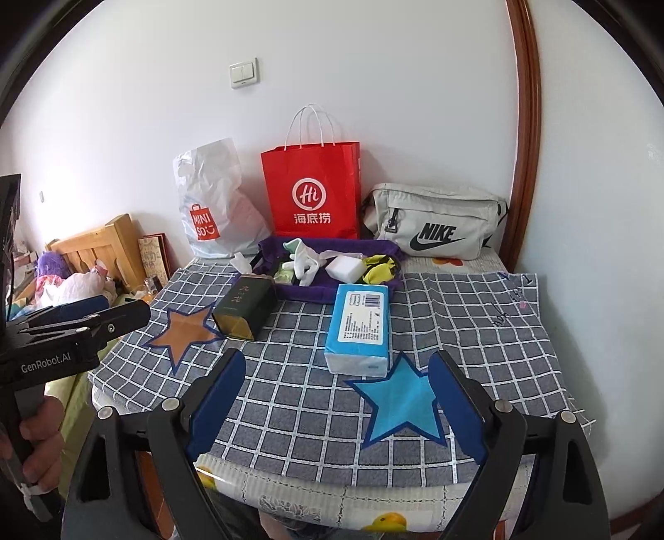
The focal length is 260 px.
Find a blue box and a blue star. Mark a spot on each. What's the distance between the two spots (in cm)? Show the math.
Blue box: pixel (358, 334), depth ≈ 37.0 cm
Blue star: pixel (402, 400), depth ≈ 33.1 cm
Offset in the image plane ≈ 11.1 cm
Depth offset = 37.0 - 33.1 = 3.9 cm
Total distance = √(offset in the image plane² + depth offset²) = √(11.1² + 3.9²) = 11.8 cm
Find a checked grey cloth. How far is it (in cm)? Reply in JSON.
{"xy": [296, 420], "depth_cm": 31.9}
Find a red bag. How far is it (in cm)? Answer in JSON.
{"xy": [312, 182], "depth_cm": 59.0}
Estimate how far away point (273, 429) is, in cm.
30.9
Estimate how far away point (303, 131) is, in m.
0.622
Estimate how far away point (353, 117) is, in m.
0.589
